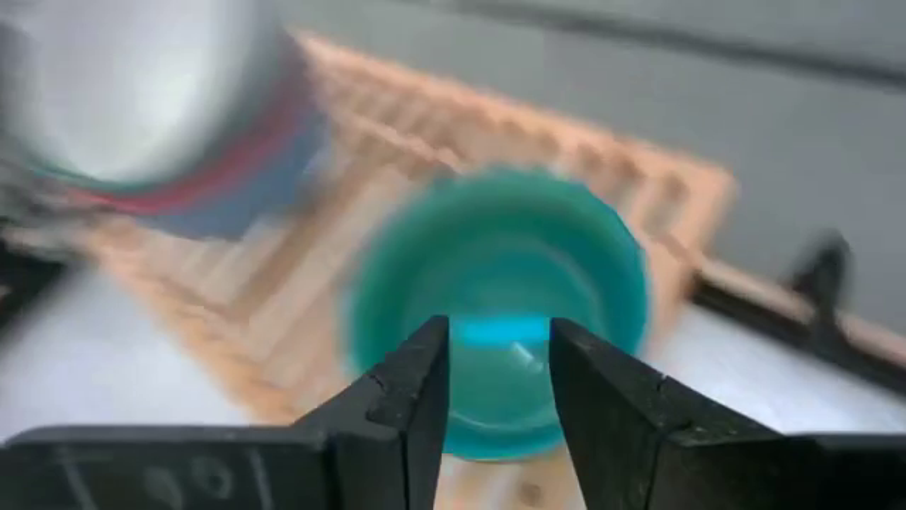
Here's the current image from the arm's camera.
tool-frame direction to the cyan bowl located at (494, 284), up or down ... down
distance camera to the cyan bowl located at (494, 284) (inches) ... 8.2
